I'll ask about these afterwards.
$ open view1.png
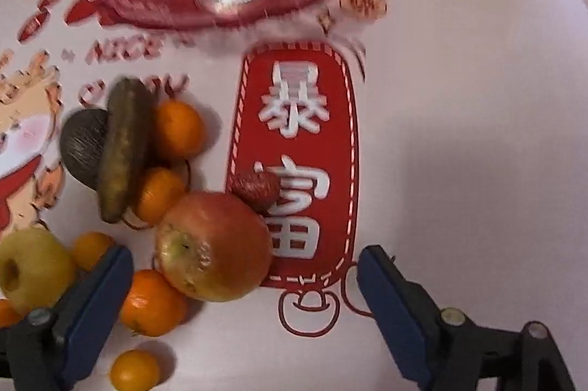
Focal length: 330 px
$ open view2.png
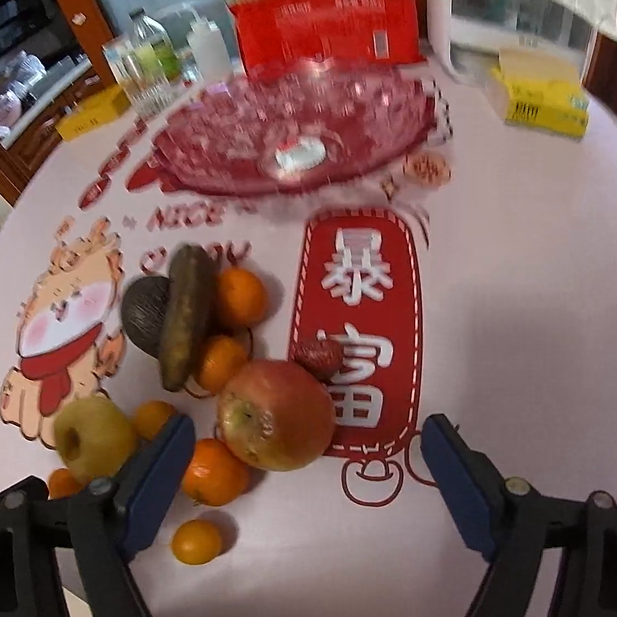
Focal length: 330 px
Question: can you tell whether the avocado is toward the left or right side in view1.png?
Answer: Left

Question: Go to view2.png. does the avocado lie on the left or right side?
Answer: Left

